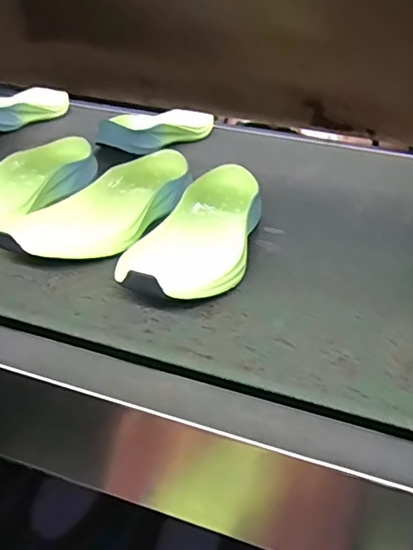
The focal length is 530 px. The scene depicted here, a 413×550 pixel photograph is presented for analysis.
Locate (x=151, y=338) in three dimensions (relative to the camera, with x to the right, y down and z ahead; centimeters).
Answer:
(-4.4, 5.1, 41.9)

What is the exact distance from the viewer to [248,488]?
0.61 m

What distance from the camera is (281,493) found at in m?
0.61

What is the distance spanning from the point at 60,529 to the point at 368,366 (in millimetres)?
481

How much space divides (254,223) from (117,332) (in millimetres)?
256

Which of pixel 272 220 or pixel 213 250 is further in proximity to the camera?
pixel 272 220

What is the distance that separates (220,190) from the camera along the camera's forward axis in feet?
2.13

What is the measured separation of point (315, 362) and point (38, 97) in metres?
0.83

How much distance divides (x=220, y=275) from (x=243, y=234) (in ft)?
0.27

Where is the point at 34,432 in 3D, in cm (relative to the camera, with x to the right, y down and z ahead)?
(-26.7, 24.7, 83.0)

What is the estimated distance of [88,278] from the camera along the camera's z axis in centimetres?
49.6

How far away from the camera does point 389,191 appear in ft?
2.50

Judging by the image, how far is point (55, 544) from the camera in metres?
0.72

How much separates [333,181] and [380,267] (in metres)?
0.28

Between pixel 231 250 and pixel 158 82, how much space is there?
1.247 feet

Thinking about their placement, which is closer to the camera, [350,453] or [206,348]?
[350,453]

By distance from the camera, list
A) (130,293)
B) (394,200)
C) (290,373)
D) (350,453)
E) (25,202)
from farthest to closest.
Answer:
1. (394,200)
2. (25,202)
3. (130,293)
4. (290,373)
5. (350,453)

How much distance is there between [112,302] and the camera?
0.46m

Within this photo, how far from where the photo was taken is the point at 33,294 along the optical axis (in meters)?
0.47

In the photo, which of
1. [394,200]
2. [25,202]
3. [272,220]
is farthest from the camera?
[394,200]

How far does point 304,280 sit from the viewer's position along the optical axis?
1.717 feet

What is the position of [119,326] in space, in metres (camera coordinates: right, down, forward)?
(-0.071, 0.042, 0.432)

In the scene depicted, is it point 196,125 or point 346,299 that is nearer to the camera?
point 346,299
